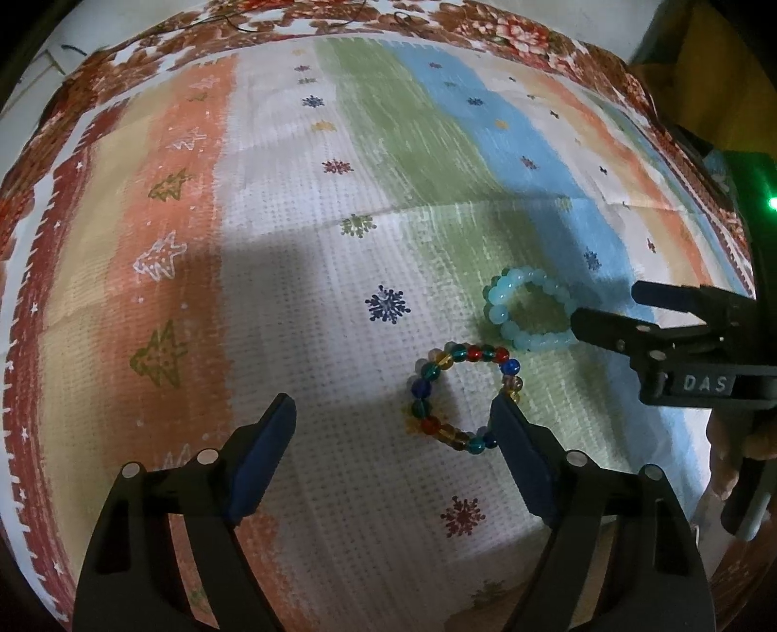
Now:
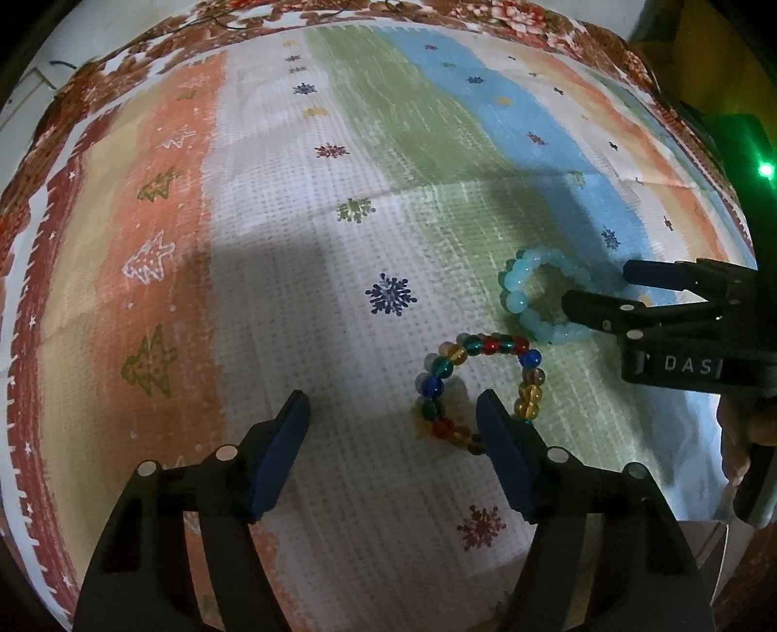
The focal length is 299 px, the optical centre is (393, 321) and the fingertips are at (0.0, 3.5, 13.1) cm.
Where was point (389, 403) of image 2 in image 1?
[383, 402]
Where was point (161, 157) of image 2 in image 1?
[173, 158]
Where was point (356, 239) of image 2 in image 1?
[357, 253]
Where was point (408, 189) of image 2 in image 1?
[407, 209]
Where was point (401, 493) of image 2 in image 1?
[390, 483]
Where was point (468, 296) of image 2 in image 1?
[456, 309]
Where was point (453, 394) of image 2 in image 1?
[440, 395]
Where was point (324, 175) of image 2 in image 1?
[330, 190]
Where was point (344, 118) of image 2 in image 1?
[350, 135]
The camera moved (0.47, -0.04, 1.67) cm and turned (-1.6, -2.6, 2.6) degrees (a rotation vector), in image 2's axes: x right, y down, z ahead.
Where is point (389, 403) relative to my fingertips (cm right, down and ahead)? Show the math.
In image 1: (383, 402)
Lens distortion: small
With the camera's turn undone = (383, 402) rotated by (1.6, 2.6, -2.6) degrees = (400, 393)
Parallax in x = 400 - 389 = 11 px
Pixels from centre = 400 - 393 = 7 px
Depth = (focal length * move right - pixels from centre * move ahead) / parallax = (299 * 0.47 - 7 * 1.67) / 11 = (140.53 - 11.69) / 11 = 128.84 / 11 = 11.7 cm
Right of the camera = (x - centre x) * depth / focal length = (389 - 393) * 11.7 / 299 = -0.2 cm
Down from the camera = (y - centre y) * depth / focal length = (403 - 321) * 11.7 / 299 = 3.2 cm
Offset = (right, down, depth) - fingertips = (-0.2, 3.2, 11.7) - (0.0, 3.5, 13.1) = (-0.2, -0.3, -1.4) cm
Would closing now pinch that exact spot? yes
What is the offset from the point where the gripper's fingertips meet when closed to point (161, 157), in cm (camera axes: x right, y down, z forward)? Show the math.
In image 1: (173, 158)
Lens distortion: too large to triangulate
Estimated depth ~ 16.3 cm
Right of the camera ~ -19.2 cm
Down from the camera ~ -13.5 cm
Offset = (right, down, depth) - fingertips = (-19.2, -13.5, 16.3) - (0.0, 3.5, 13.1) = (-19.2, -17.0, 3.2) cm
Would closing now pinch that exact spot? no
